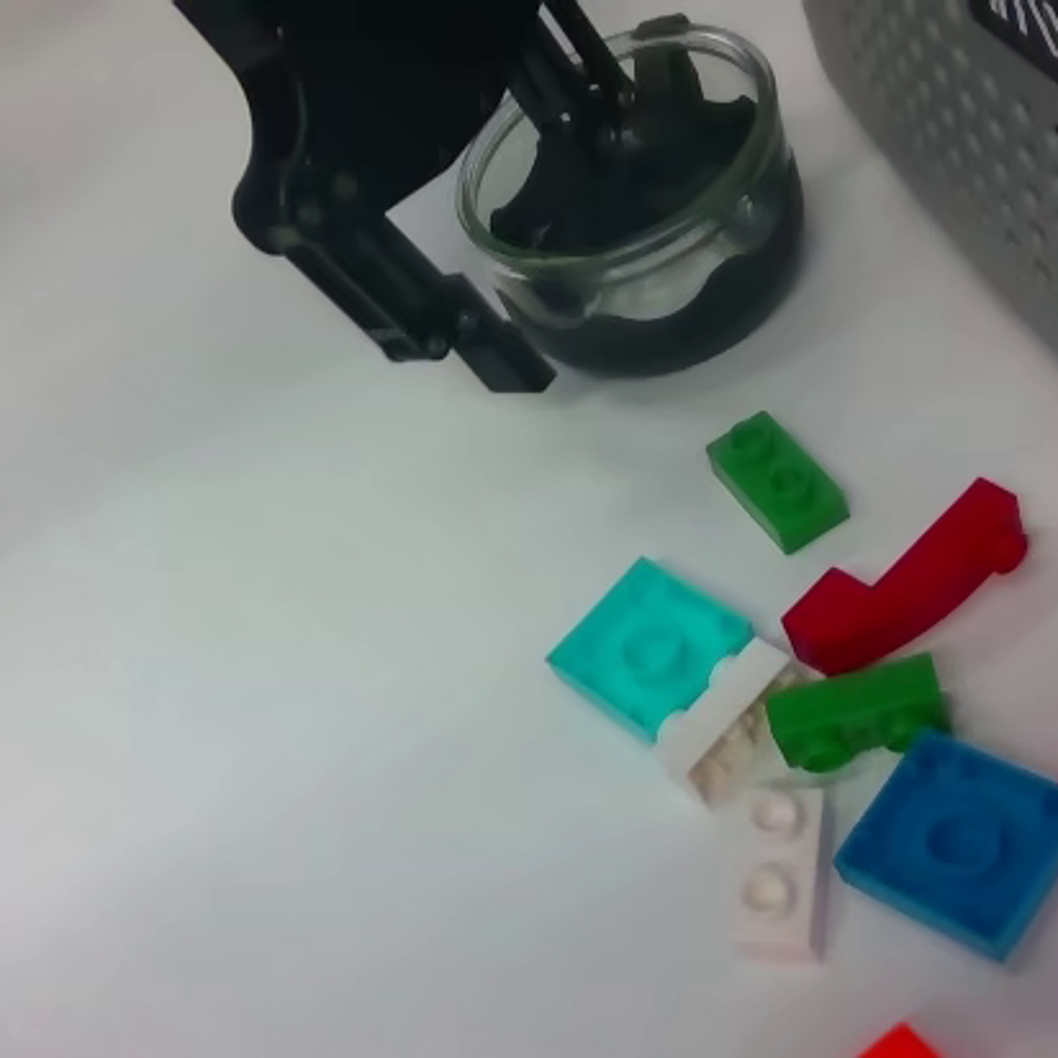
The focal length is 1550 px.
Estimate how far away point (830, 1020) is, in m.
0.283
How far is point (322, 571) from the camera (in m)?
0.401
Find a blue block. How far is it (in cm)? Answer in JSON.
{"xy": [964, 841], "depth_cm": 27.9}
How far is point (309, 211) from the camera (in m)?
0.305
